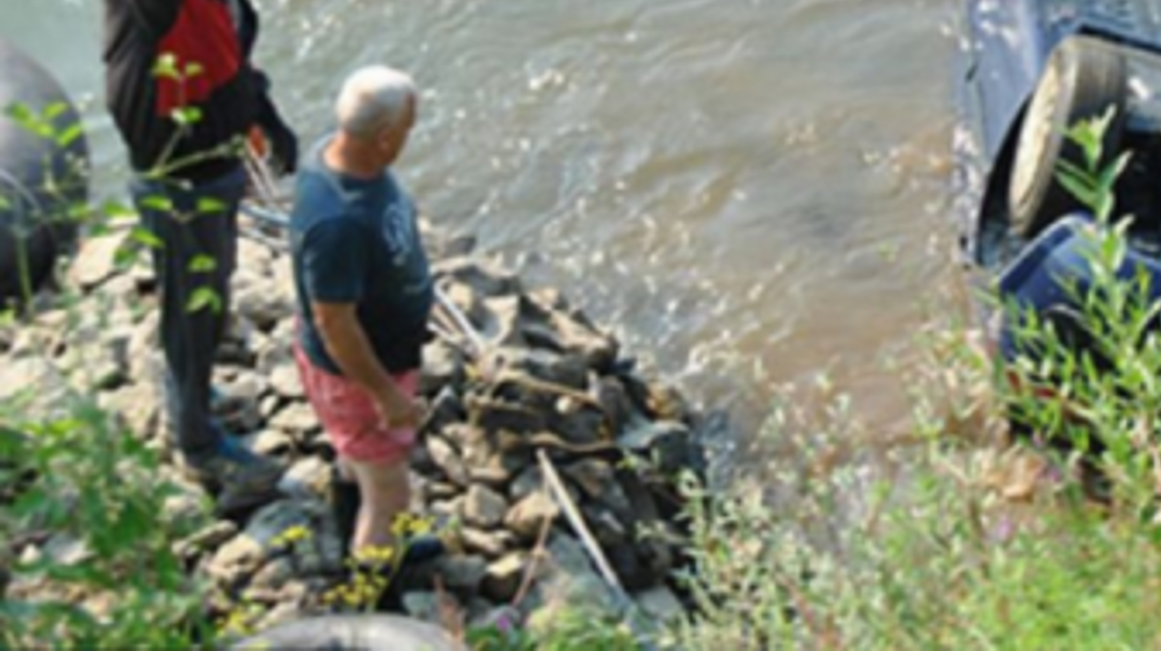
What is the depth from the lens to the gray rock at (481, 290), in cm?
1637.5
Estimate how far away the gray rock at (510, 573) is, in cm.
1364.1
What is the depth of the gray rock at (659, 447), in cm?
1543.0
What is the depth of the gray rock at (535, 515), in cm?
1401.6
